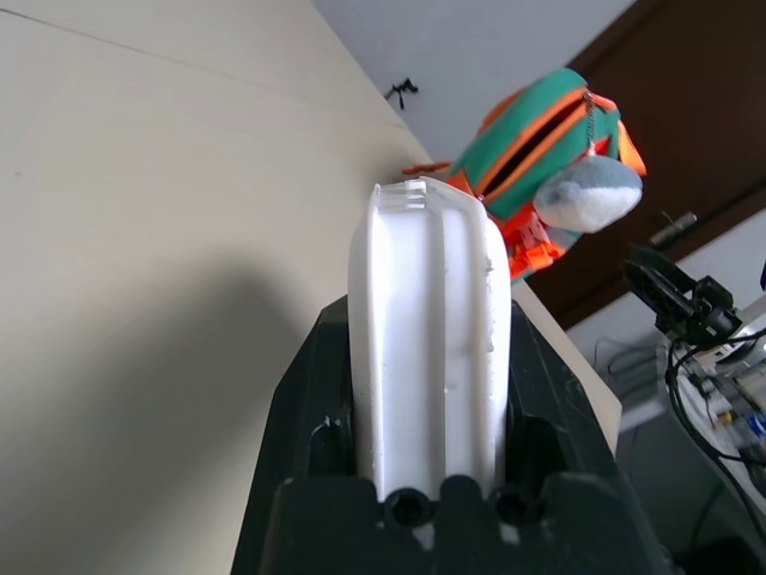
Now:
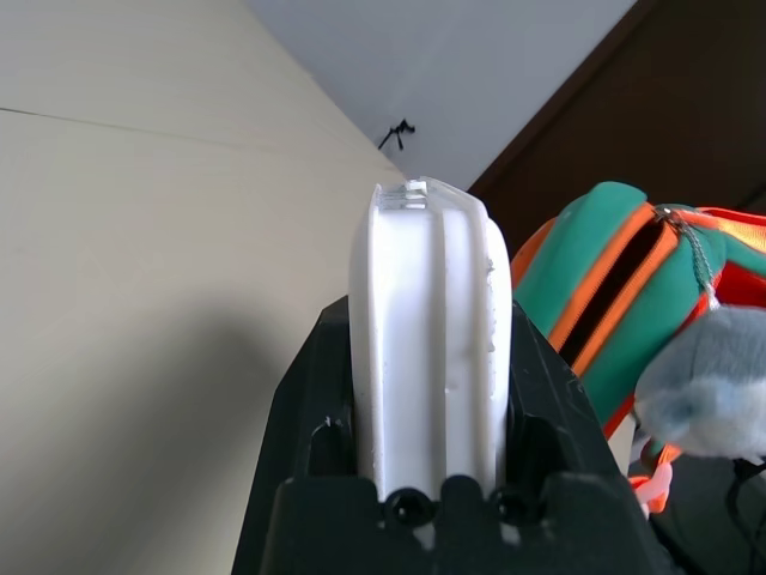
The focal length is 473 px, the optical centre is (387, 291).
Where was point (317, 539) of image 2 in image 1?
on the gripper
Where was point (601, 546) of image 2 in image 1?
on the gripper
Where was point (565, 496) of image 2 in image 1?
on the gripper
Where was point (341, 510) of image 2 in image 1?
on the gripper
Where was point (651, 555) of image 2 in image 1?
on the gripper
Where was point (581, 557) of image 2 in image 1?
on the gripper
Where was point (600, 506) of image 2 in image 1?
on the gripper
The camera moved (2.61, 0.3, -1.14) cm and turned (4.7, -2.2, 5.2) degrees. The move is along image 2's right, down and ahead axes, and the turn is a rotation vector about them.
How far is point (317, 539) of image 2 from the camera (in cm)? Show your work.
Same point in image 1: it moves with the camera, so can't triangulate
Estimated depth: about 5.5 cm
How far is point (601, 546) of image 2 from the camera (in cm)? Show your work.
Same point in image 1: it moves with the camera, so can't triangulate
Estimated depth: about 5.7 cm
